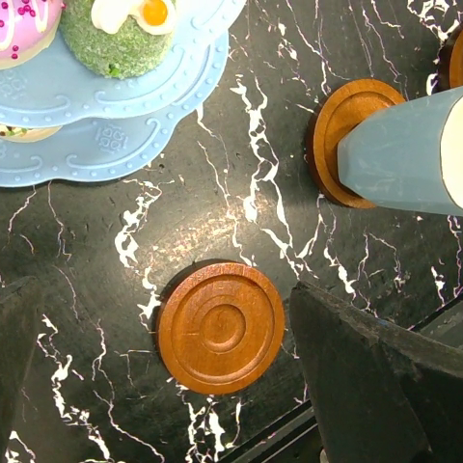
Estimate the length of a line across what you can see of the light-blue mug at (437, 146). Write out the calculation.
Actual size ≈ 7.6 cm
Edge pixels: (436, 93), (440, 213)
Size in the image = √((440 - 436)² + (213 - 93)²) = 120 px
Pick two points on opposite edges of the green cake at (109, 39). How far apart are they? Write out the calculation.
Actual size ≈ 4.9 cm
Edge pixels: (64, 39), (172, 39)
Size in the image = 172 - 64 = 108 px
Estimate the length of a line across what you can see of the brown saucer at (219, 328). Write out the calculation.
Actual size ≈ 10.9 cm
Edge pixels: (220, 262), (220, 394)
Size in the image = 394 - 262 = 132 px
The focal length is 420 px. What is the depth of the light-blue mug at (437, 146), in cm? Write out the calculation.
Depth = focal length × actual size / size in the image = 420 × 7.6 / 120 = 26.6 cm
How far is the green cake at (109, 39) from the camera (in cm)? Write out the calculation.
Depth = focal length × actual size / size in the image = 420 × 4.9 / 108 = 19.1 cm
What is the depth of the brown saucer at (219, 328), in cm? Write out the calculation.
Depth = focal length × actual size / size in the image = 420 × 10.9 / 132 = 34.7 cm
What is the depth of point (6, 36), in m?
0.157
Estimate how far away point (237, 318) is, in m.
0.344
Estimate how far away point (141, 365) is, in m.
0.330
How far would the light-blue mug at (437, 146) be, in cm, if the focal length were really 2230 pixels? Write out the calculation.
Depth = focal length × actual size / size in the image = 2230 × 7.6 / 120 = 141.2 cm
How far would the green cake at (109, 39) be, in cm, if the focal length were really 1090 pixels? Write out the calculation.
Depth = focal length × actual size / size in the image = 1090 × 4.9 / 108 = 49.5 cm
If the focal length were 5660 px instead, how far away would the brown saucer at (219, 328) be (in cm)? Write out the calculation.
Depth = focal length × actual size / size in the image = 5660 × 10.9 / 132 = 467.4 cm
